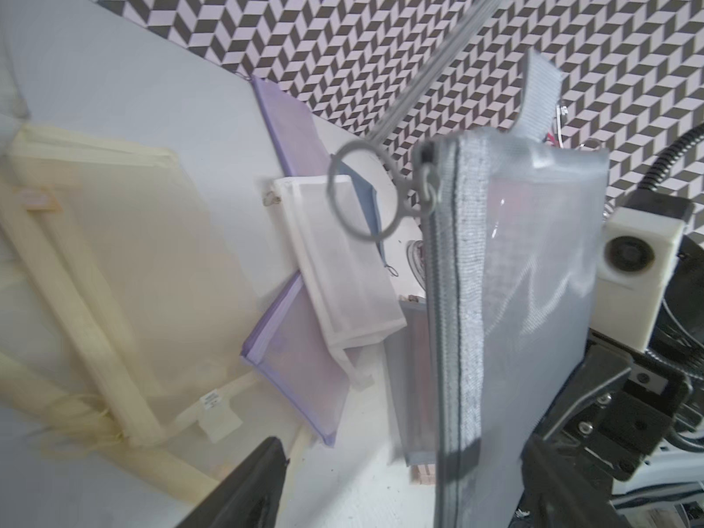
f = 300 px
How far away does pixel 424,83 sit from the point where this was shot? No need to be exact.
29 inches
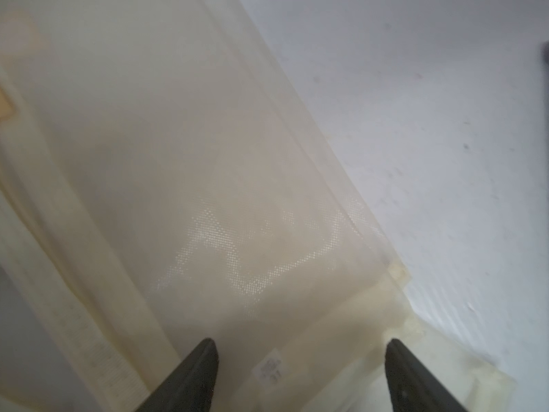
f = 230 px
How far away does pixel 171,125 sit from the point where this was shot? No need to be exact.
4 inches
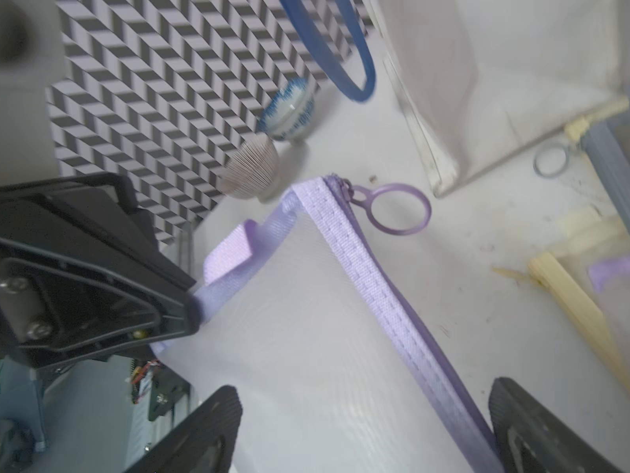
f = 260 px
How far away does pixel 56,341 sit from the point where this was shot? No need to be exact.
5 inches
